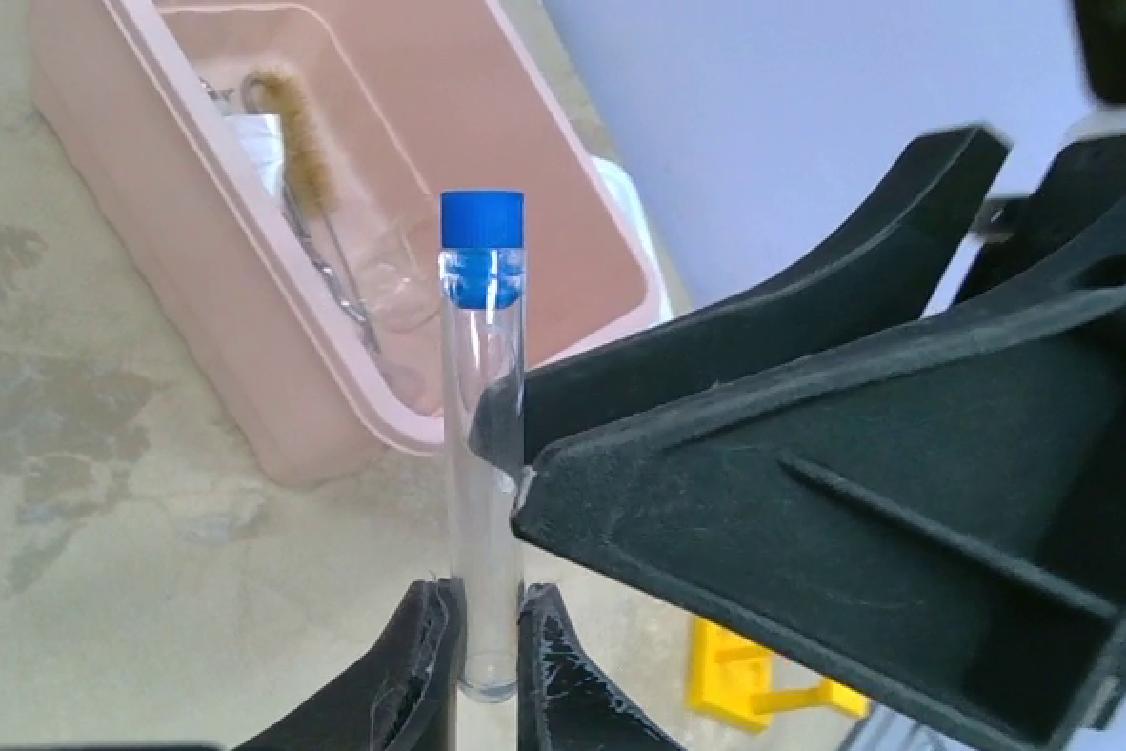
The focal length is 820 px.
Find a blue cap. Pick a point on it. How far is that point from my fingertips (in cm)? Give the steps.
Where the fingertips would meet: at (495, 602), depth ~ 14.8 cm
Blue cap: at (482, 216), depth ~ 11.8 cm
Ahead = object depth - fingertip depth = 11.8 - 14.8 = -3.0 cm
Right of the fingertips ~ 0.0 cm
Down from the fingertips ~ -6.0 cm
Total distance = sqrt(ahead**2 + right**2 + down**2) = sqrt((-3.0)**2 + 0.0**2 + (-6.0)**2) = 6.7 cm
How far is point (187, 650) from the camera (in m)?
0.374
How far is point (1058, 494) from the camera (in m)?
0.117
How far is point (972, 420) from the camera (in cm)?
11.2
